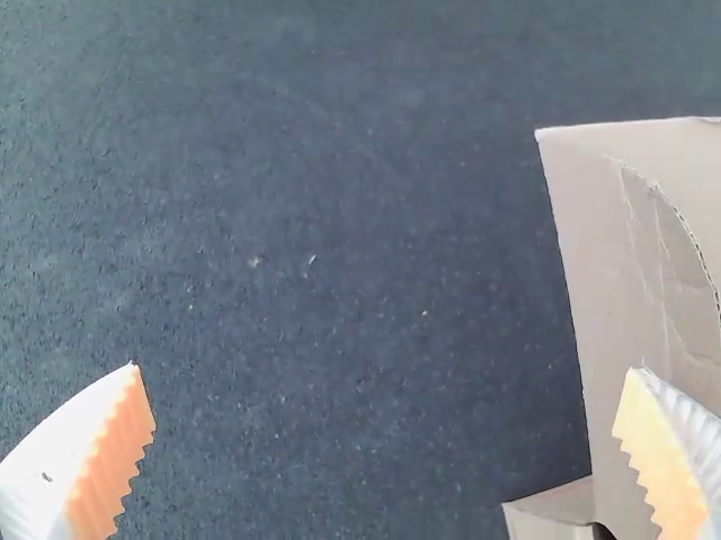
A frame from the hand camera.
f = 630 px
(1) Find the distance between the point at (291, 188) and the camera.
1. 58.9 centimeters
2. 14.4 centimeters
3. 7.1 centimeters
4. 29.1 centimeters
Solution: 4
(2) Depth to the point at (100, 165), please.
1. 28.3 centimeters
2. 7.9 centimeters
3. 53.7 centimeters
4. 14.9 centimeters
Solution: 1
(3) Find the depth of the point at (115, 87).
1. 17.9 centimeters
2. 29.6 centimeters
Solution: 2
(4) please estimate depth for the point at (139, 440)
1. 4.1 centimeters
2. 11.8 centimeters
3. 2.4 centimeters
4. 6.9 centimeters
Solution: 2
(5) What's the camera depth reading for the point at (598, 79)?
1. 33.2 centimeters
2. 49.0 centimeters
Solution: 1
